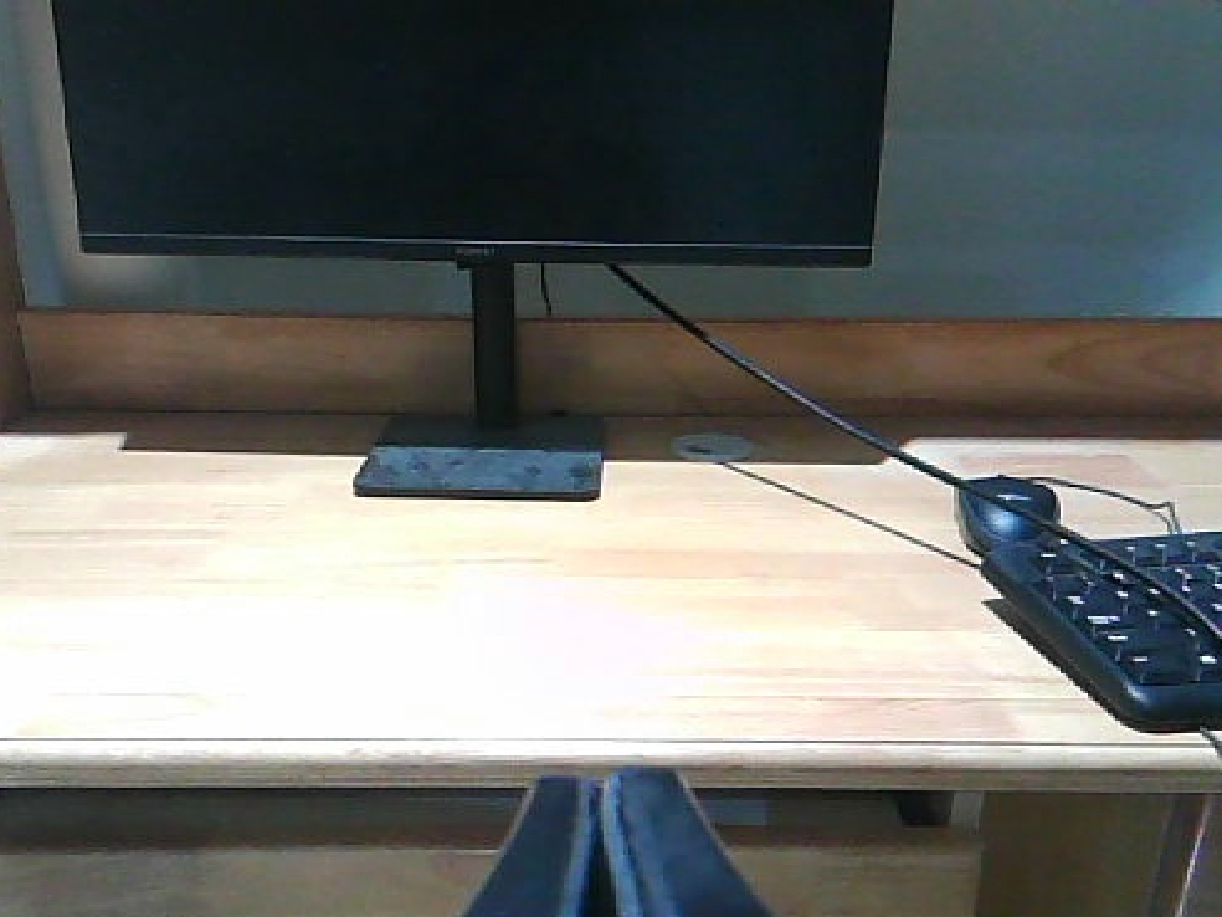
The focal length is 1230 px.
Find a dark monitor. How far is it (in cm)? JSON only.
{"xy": [470, 125], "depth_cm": 81.2}
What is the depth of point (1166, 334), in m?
1.033
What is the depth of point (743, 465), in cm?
92.7
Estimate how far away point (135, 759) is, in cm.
55.6
